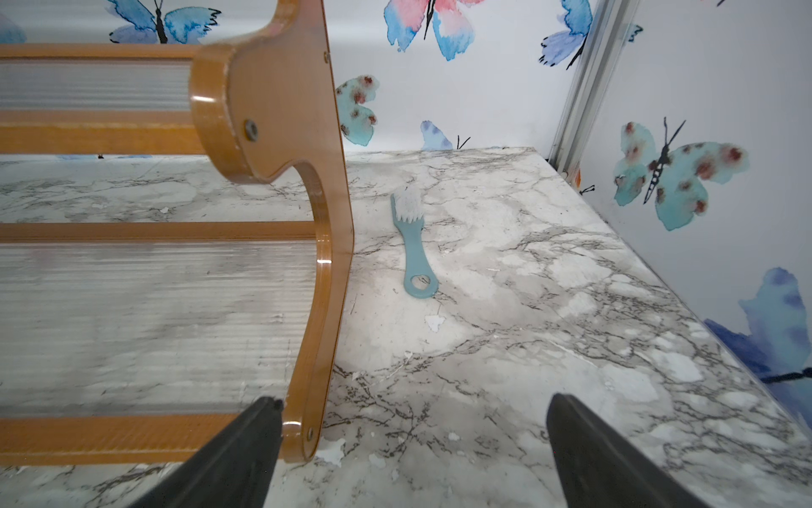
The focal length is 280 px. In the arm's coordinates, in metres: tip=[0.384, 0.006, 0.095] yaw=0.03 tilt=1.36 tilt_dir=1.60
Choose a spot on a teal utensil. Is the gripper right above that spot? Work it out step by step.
Teal utensil: at (407, 207)
Where the gripper would land: (405, 494)
Gap right in the picture ≈ -0.003 m
Gap up in the picture ≈ 0.239 m
Picture right, in the arm's axes = (cos(yaw), sin(yaw)) = (cos(0.03), sin(0.03)) = (1.000, 0.030)
Picture up, in the arm's axes = (-sin(yaw), cos(yaw)) = (-0.030, 1.000)
Move = gap right × picture right + gap up × picture up = -0.003 × (1.000, 0.030) + 0.239 × (-0.030, 1.000) = (-0.010, 0.239) m
New position = tip + move = (0.384, 0.006) + (-0.010, 0.239) = (0.374, 0.245) m
Length of the move = √((-0.010)² + 0.239²) = 0.239 m
Lined up (within 0.02 m)? 0.239 ≥ 0.02, so no
